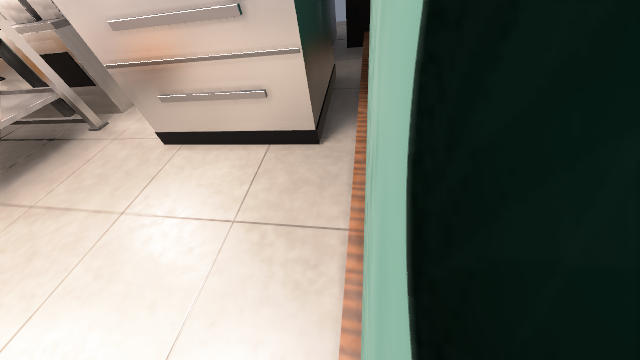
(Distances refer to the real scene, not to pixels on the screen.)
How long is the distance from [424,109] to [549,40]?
290 mm

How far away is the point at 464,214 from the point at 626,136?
156mm

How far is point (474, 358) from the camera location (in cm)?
20.6

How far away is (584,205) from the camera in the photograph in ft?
0.35

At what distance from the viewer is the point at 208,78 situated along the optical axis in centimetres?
108.0

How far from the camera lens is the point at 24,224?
1131 millimetres

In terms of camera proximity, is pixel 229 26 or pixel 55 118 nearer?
pixel 229 26

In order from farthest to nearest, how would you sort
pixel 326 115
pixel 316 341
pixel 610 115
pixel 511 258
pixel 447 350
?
1. pixel 326 115
2. pixel 316 341
3. pixel 447 350
4. pixel 511 258
5. pixel 610 115

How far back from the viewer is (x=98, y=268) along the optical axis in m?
0.91

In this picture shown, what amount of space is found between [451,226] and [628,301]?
0.18 meters

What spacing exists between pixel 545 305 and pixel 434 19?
41.2cm

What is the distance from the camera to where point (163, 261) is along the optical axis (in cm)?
89.1

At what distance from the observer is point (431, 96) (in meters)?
0.37

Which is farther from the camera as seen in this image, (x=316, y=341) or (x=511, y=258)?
(x=316, y=341)

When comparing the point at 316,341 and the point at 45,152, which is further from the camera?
the point at 45,152

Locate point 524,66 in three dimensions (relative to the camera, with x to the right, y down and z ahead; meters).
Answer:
(0.138, -0.077, 0.152)

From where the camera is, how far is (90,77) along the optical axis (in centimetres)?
168.0

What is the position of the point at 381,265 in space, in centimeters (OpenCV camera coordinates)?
(1.1, 1.5, 4.0)

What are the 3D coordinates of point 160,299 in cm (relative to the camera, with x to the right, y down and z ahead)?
(-56.0, 41.9, 79.0)

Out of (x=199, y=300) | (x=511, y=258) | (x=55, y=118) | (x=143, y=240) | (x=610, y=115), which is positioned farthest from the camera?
(x=55, y=118)

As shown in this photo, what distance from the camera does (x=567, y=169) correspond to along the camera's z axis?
117mm

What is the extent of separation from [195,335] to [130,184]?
96.8 cm

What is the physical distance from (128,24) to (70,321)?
3.760 ft
